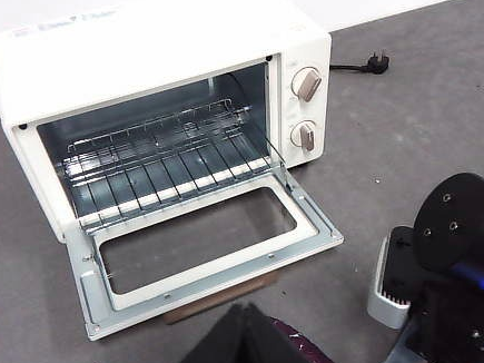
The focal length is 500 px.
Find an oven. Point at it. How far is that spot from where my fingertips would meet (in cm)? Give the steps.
Where the fingertips would meet: pixel (247, 340), depth: about 12.3 cm
Oven: pixel (161, 113), depth: about 75.1 cm
Forward = object depth - fingertip depth = 75.1 - 12.3 = 62.8 cm
Right of the fingertips: about -12.2 cm
Down from the fingertips: about -18.7 cm
Straight-line distance = sqrt(forward^2 + right^2 + down^2) = sqrt(62.8^2 + (-12.2)^2 + (-18.7)^2) = 66.7 cm
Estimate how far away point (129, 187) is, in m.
0.65
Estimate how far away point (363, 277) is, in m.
0.58
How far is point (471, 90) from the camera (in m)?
0.83
